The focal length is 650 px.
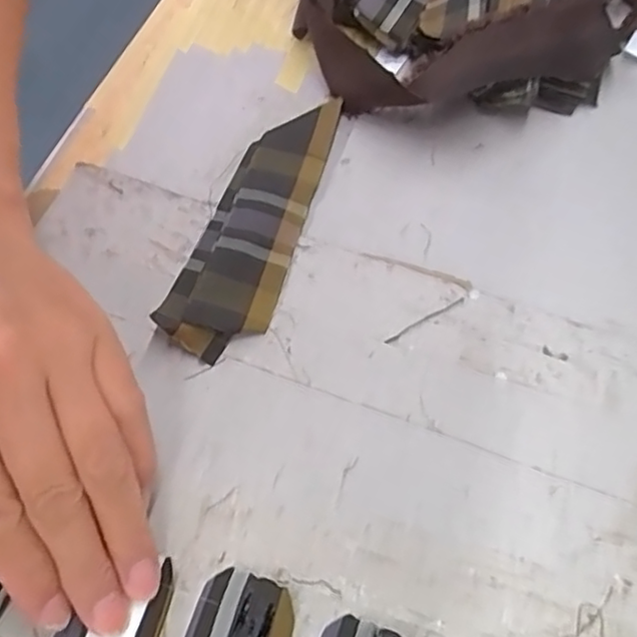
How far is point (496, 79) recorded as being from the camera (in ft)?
0.962

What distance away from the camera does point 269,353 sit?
0.259 meters

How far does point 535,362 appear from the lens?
0.259 metres

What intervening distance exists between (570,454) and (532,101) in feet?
0.544

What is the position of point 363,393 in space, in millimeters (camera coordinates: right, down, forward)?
(16, 27, 250)

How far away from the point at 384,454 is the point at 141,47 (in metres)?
0.257

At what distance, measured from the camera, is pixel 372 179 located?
0.303 metres

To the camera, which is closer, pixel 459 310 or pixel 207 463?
pixel 207 463

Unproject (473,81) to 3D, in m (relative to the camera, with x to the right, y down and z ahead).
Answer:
(0.069, -0.107, 0.292)

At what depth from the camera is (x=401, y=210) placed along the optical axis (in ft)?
0.964

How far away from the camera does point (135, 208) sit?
0.947 ft

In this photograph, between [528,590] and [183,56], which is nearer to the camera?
[528,590]

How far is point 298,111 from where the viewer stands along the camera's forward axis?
1.039 ft

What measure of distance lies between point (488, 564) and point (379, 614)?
0.039 metres

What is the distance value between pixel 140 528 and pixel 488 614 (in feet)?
0.366

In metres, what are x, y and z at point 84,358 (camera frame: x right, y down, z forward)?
(-0.076, 0.013, 0.208)

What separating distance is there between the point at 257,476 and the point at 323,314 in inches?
2.70

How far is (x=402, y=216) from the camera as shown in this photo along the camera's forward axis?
29.2 cm

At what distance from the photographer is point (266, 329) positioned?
264mm

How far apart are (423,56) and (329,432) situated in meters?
0.185

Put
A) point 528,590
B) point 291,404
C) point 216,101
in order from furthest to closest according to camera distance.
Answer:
point 216,101 > point 291,404 > point 528,590

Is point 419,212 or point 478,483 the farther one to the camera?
point 419,212

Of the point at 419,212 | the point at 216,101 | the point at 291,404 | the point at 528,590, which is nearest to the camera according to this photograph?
the point at 528,590
